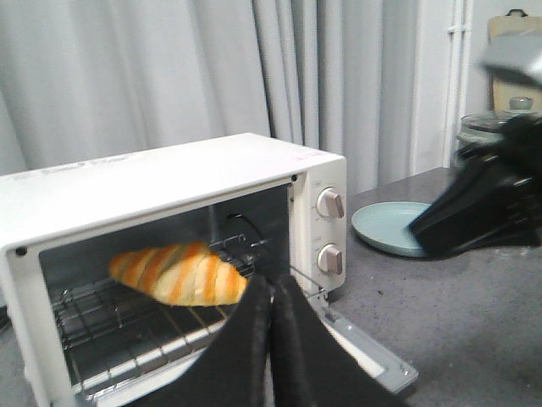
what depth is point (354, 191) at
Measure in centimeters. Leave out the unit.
96.9
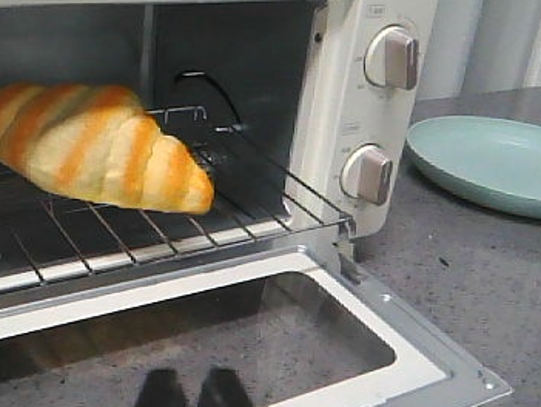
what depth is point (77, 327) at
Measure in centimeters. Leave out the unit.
42.8
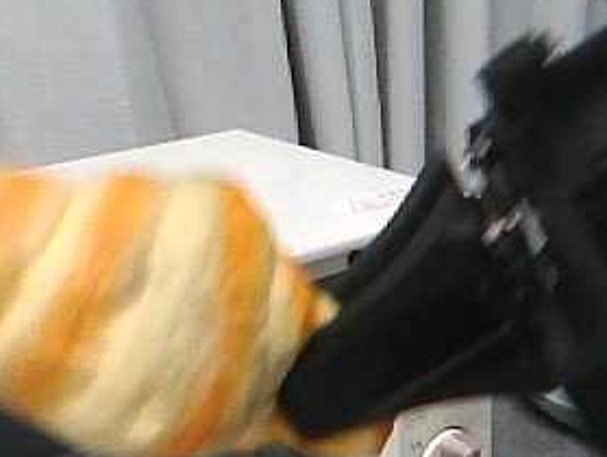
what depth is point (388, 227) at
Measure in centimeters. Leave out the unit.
28.3
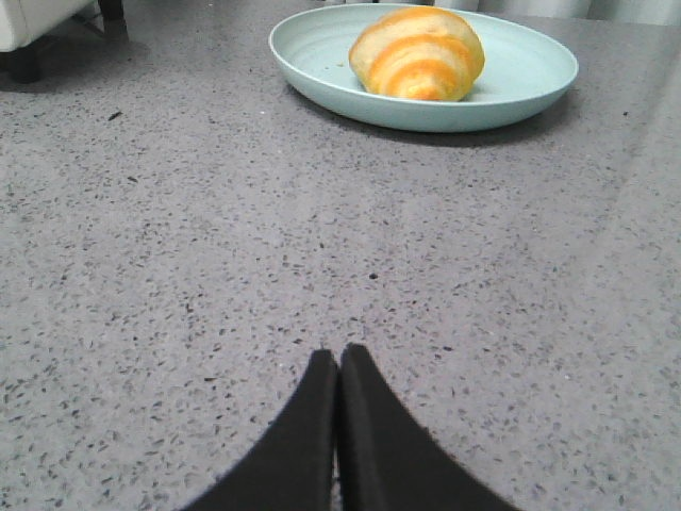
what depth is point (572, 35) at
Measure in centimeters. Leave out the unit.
48.6
